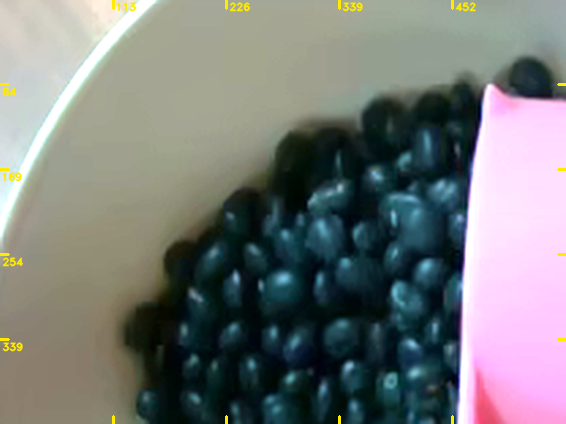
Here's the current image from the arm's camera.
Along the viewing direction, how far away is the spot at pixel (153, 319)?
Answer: The camera is separated from the spot at pixel (153, 319) by 195 mm.
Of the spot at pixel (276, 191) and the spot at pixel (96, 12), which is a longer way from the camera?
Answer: Of the two, the spot at pixel (276, 191) and the spot at pixel (96, 12), the farther is the spot at pixel (96, 12).
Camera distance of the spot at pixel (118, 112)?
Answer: From the lens, the spot at pixel (118, 112) is about 174 mm away.
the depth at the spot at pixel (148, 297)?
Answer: In this image, the depth of the spot at pixel (148, 297) is roughly 196 mm.
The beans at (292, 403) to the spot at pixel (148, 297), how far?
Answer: The distance from the beans at (292, 403) to the spot at pixel (148, 297) is 39 mm.
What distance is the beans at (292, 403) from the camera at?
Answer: From the lens, the beans at (292, 403) is about 181 mm away.
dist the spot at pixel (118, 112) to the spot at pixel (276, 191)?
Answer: The spot at pixel (118, 112) and the spot at pixel (276, 191) are 38 mm apart.
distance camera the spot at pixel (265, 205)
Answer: In this image, the depth of the spot at pixel (265, 205) is roughly 195 mm.
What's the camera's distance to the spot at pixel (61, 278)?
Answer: Measured from the camera, the spot at pixel (61, 278) is 180 mm away.
